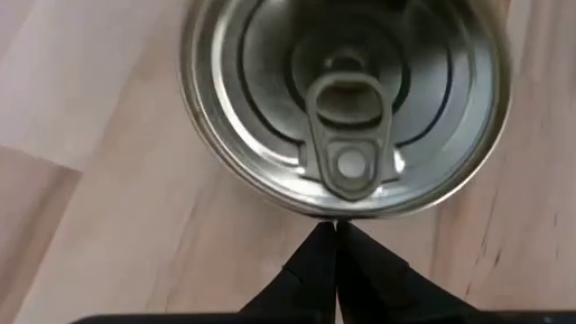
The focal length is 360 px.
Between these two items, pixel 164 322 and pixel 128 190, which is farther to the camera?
pixel 128 190

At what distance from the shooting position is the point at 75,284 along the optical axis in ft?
0.386

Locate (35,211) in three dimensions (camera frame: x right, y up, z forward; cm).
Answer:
(-8.3, -1.6, 12.3)

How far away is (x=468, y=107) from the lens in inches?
4.07

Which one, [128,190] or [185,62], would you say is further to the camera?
[128,190]

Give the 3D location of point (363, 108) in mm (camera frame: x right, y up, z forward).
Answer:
(21, 15, 102)

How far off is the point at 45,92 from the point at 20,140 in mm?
19

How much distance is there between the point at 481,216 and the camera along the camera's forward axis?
0.127 meters

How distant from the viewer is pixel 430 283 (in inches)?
2.59

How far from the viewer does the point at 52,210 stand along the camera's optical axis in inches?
4.84

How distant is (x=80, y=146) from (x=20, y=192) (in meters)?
0.024

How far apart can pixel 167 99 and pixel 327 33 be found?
63mm

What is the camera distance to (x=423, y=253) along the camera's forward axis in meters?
0.123

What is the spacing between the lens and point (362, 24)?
0.106m

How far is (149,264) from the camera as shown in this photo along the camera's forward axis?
0.120 m

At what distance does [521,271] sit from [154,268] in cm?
12.7
